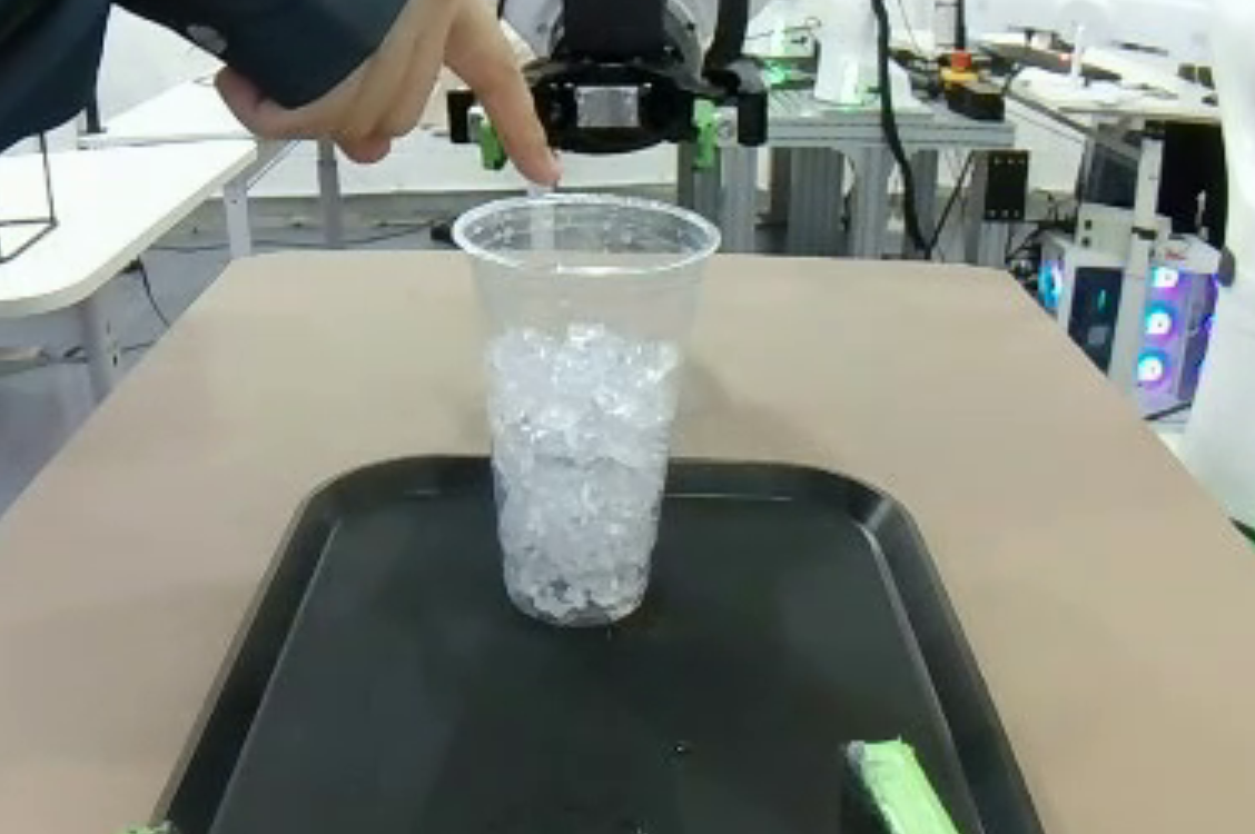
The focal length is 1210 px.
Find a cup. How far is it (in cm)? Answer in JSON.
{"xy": [585, 415], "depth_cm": 40.7}
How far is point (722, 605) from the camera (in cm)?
46.5
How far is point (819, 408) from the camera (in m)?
0.631
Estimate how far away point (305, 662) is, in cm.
44.3
